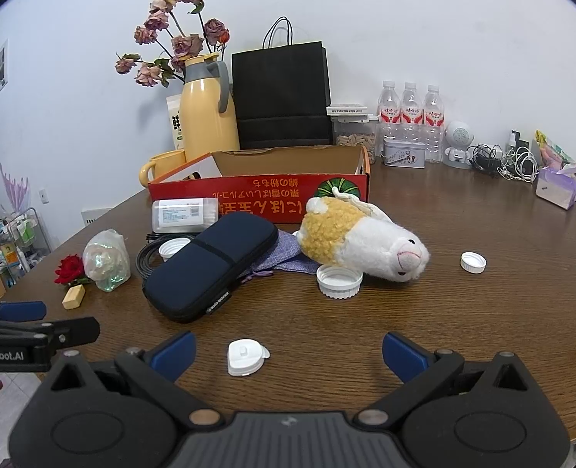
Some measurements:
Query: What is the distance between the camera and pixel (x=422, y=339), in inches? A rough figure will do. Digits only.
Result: 7
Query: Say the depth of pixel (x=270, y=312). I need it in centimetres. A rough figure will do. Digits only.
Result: 23
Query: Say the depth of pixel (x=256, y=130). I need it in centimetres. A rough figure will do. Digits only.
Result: 74
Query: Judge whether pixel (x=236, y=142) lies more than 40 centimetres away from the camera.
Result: Yep.
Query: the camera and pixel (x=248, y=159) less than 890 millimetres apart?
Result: Yep.
